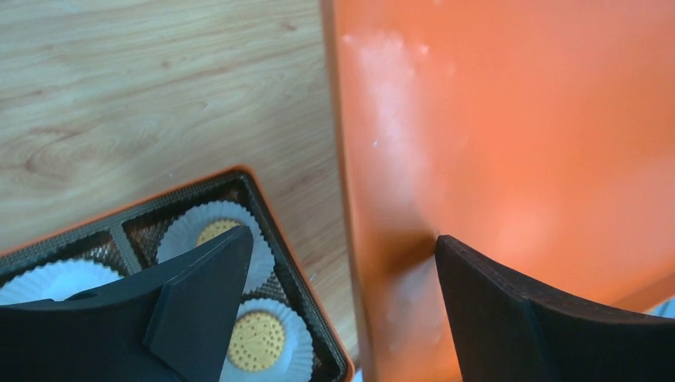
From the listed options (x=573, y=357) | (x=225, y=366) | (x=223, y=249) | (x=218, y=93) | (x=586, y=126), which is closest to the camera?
(x=573, y=357)

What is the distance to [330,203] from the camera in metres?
0.367

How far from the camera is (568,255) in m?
0.183

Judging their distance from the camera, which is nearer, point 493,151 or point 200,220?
point 493,151

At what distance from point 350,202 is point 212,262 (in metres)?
0.052

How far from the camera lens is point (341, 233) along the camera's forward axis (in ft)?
1.191

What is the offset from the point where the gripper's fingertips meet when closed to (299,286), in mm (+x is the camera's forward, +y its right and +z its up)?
(141, -36, -60)

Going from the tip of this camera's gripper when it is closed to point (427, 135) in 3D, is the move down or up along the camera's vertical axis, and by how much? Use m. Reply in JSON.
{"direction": "up", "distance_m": 0.042}

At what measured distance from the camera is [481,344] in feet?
0.320

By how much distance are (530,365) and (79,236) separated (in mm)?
275

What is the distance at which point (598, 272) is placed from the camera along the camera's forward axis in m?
0.195

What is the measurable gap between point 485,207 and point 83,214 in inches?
11.80

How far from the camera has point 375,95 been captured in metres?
0.124

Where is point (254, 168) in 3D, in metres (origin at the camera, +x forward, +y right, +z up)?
(0.344, -0.089, 0.026)

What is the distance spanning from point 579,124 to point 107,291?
0.201 m

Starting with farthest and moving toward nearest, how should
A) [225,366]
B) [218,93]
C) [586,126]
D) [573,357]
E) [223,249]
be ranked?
[218,93], [225,366], [586,126], [223,249], [573,357]

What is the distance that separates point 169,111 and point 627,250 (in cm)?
37.2

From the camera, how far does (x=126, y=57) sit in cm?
32.0

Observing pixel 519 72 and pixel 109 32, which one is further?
pixel 109 32

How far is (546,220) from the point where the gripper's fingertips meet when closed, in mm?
105

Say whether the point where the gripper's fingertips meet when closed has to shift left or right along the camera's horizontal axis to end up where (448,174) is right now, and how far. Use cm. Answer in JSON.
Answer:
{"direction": "right", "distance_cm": 4.5}

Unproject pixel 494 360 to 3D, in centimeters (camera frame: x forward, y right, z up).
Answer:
(8.9, 3.9, -4.3)

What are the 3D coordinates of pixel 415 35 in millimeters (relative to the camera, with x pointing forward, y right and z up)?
(127, 27, 59)

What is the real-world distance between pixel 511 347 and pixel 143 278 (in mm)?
92

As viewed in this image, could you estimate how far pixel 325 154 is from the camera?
380 mm

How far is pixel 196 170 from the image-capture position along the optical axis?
1.049ft
